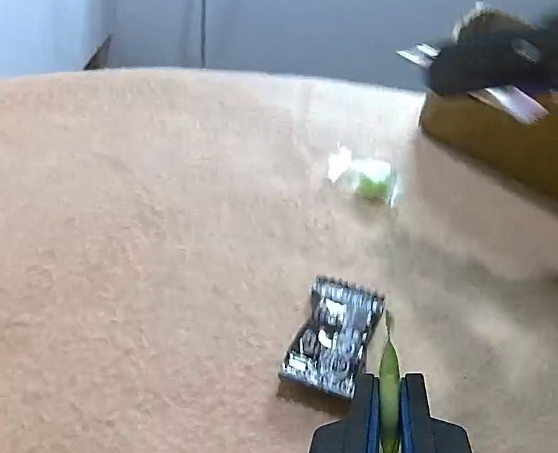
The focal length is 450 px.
<question>I'd like to know how much farther the point at 320,128 is than the point at 315,315 from where the camera is. Report lengths in inches. Roughly is fine.</question>
<answer>4 inches</answer>
<question>I'd like to know how much farther the point at 89,52 is than the point at 421,250 from where the camera is. Report lengths in inches. Roughly is fine.</question>
<answer>14 inches</answer>
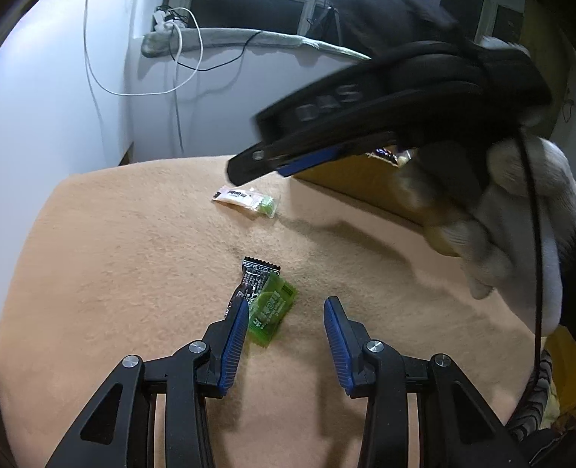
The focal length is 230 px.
<question>I'd like to know how much farther the point at 399,247 is than the point at 246,354 from where the camera is. Report lengths in inches. Roughly is fine.</question>
<answer>4 inches</answer>
